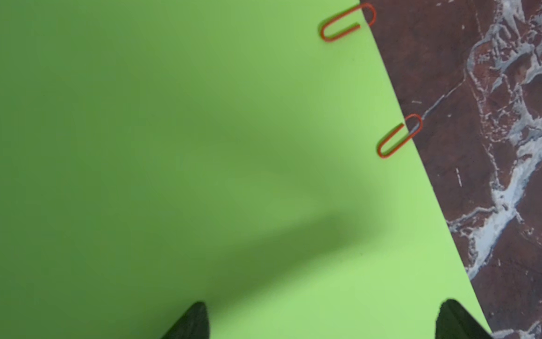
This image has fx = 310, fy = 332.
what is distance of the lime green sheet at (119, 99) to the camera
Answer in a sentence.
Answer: The lime green sheet at (119, 99) lies at roughly 0.092 m from the camera.
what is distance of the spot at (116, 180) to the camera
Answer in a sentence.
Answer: The spot at (116, 180) lies at roughly 0.095 m from the camera.
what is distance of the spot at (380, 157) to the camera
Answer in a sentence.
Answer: The spot at (380, 157) lies at roughly 0.113 m from the camera.
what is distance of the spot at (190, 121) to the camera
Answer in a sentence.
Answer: The spot at (190, 121) lies at roughly 0.097 m from the camera.
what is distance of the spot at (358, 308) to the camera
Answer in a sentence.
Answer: The spot at (358, 308) lies at roughly 0.119 m from the camera.
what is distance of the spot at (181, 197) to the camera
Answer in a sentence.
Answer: The spot at (181, 197) lies at roughly 0.099 m from the camera.
